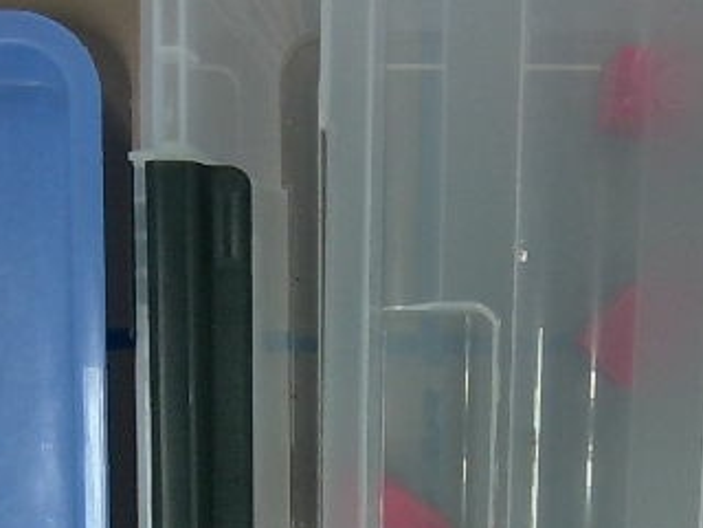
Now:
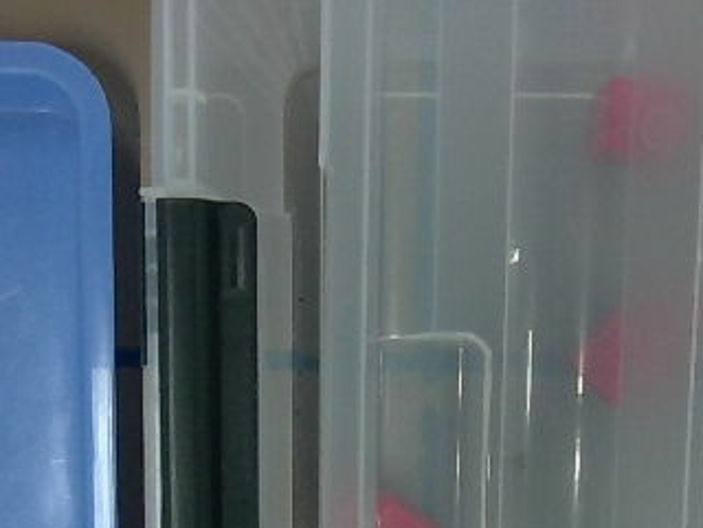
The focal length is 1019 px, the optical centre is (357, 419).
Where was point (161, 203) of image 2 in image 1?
[150, 166]
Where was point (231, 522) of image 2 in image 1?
[225, 503]
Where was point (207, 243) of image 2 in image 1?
[199, 208]
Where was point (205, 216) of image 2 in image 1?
[197, 180]
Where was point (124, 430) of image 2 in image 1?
[116, 413]
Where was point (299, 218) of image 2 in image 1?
[297, 195]
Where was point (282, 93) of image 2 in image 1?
[279, 64]
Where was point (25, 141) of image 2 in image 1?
[13, 116]
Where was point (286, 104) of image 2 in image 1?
[283, 76]
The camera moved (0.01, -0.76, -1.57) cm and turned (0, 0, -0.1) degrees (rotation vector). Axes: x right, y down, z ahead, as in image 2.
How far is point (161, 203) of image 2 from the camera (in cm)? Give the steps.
Same point in image 1: (150, 166)
Lens distortion: small
With the camera's turn undone = (150, 166) rotated by (0, 0, 0.1) degrees = (150, 166)
Disparity in y = 166 − 203 = -37 px
Pixels from centre = 166 − 419 = -253 px
Depth = (focal length × move down − pixels from centre × move ahead) / disparity = (1019 × (-0.76) − (-253) × (-1.57)) / (-37) = (-774.44 − 397.21) / (-37) = -1171.65 / (-37) = 31.7 cm
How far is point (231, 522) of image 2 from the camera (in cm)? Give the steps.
Same point in image 1: (225, 503)
Lens distortion: small
With the camera's turn undone = (225, 503) rotated by (0, 0, 0.1) degrees = (225, 503)
Disparity in y = 503 − 522 = -19 px
Pixels from centre = 503 − 419 = 84 px
Depth = (focal length × move down − pixels from centre × move ahead) / disparity = (1019 × (-0.76) − 84 × (-1.57)) / (-19) = (-774.44 − (-131.88)) / (-19) = -642.56 / (-19) = 33.8 cm
